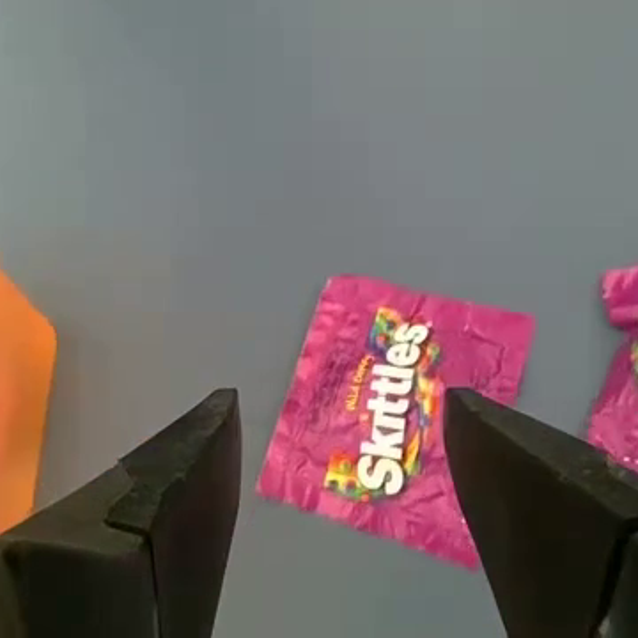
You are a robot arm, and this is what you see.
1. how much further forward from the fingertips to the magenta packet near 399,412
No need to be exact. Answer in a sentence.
The approach-axis offset between the TCP and the magenta packet near 399,412 is 7 cm.
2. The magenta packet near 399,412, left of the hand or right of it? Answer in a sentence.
The magenta packet near 399,412 is positioned to the gripper's right.
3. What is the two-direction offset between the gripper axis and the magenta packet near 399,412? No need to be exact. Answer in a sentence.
Aligning the claw with the magenta packet near 399,412 in gripper coordinates takes 3 cm to the right and 3 cm down.
